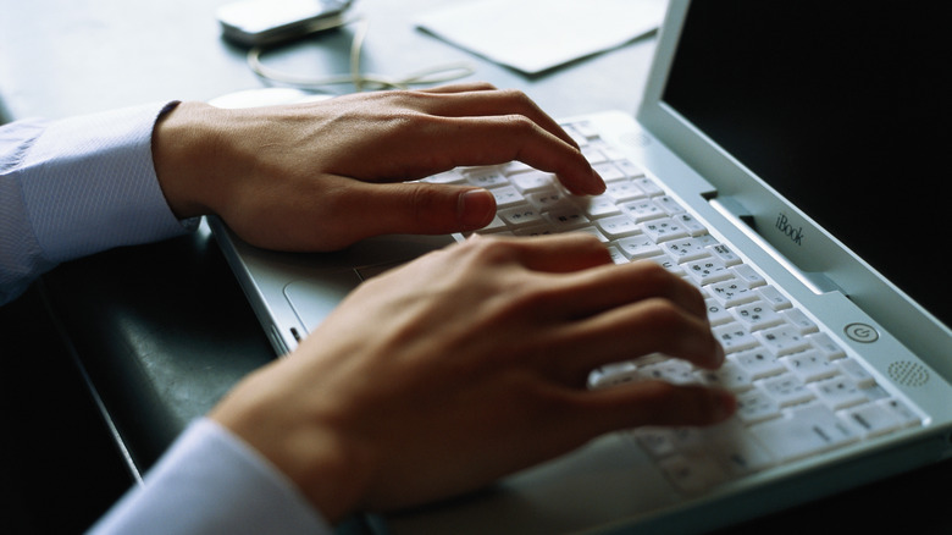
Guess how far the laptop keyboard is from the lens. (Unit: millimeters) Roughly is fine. 503
